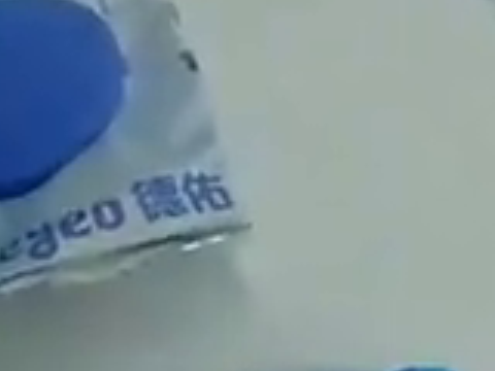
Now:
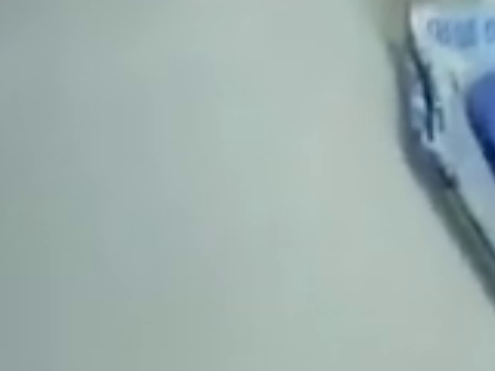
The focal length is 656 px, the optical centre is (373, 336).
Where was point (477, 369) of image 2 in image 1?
out of view
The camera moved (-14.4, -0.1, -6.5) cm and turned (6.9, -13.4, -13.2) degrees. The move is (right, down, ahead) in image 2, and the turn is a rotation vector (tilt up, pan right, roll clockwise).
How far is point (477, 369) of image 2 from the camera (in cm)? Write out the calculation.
Same point in image 1: out of view, so can't triangulate
Depth by eye ≈ 23.4 cm
